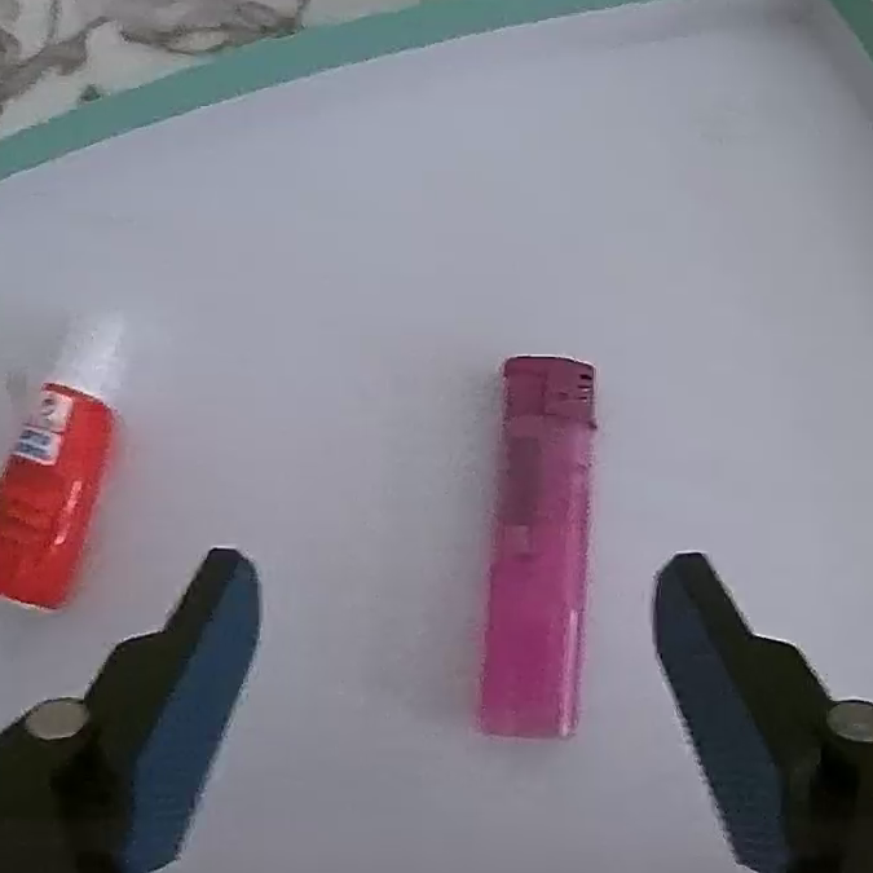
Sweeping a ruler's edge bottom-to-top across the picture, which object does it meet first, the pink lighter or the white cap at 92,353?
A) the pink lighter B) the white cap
A

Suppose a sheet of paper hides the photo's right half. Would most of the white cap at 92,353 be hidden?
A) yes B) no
B

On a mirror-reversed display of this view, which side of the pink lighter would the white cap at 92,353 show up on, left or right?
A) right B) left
A

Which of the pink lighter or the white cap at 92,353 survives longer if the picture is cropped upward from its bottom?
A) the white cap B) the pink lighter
A

